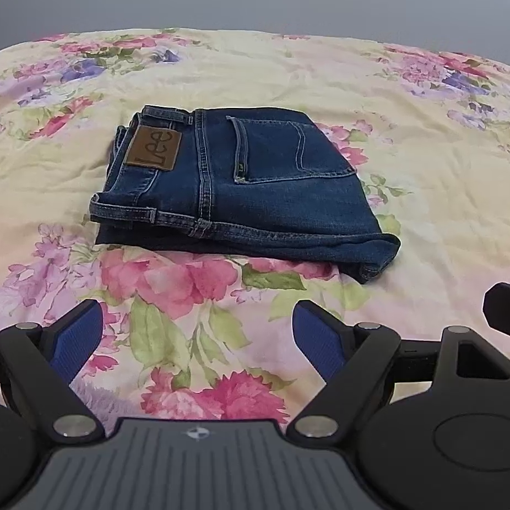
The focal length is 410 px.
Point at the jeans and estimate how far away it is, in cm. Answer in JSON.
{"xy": [256, 182], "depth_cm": 37.4}
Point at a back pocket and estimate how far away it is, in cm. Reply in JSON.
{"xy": [275, 150], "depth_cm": 43.2}
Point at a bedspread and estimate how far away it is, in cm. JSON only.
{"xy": [498, 172], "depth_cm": 44.5}
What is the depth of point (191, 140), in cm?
44.9
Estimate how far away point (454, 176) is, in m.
0.441
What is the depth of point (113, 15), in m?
2.194
